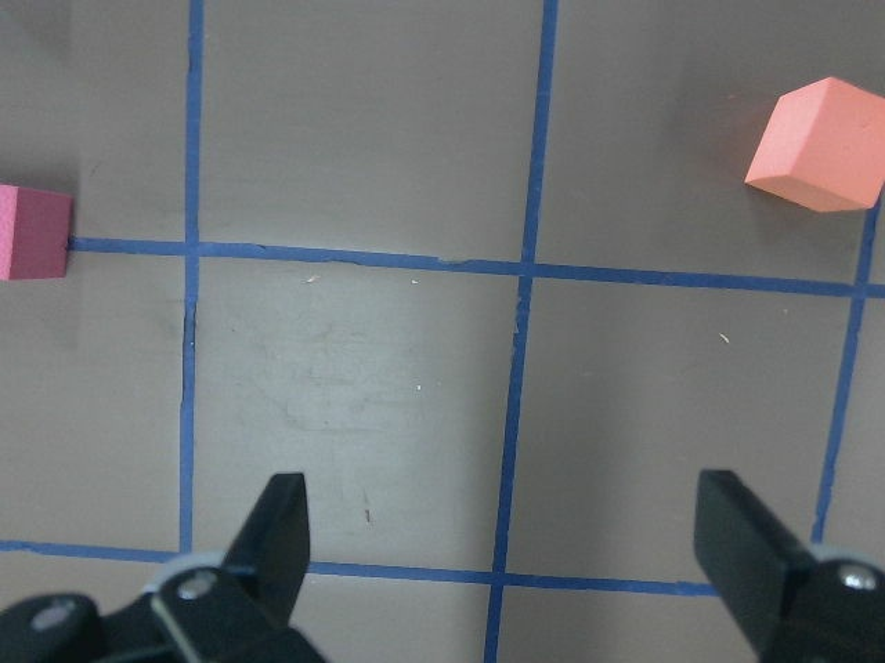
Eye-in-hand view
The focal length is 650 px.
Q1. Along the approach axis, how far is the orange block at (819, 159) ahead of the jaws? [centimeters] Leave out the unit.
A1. 26.3

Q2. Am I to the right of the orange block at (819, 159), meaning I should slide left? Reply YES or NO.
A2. NO

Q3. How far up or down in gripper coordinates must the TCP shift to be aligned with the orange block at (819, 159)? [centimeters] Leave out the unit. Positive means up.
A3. 9.2

